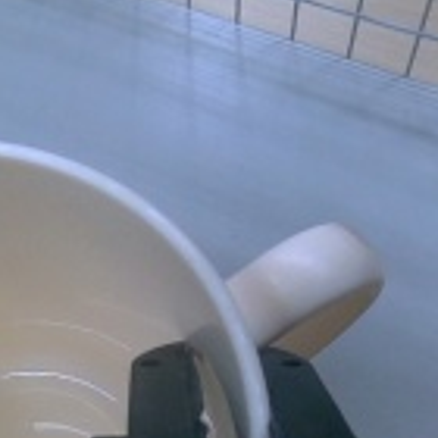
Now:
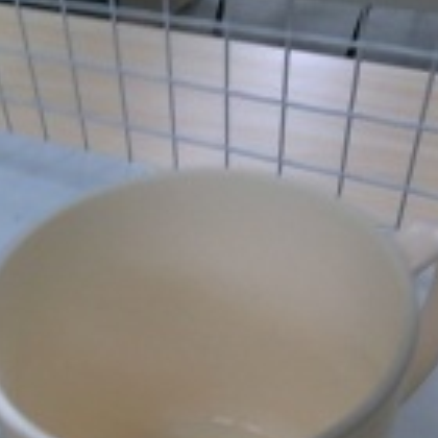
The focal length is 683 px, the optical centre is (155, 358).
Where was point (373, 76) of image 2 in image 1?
out of view
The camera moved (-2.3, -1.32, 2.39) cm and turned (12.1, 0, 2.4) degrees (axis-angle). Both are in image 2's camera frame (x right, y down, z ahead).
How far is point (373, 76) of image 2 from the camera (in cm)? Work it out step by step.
In image 1: out of view, so can't triangulate
Depth ~ 38.8 cm
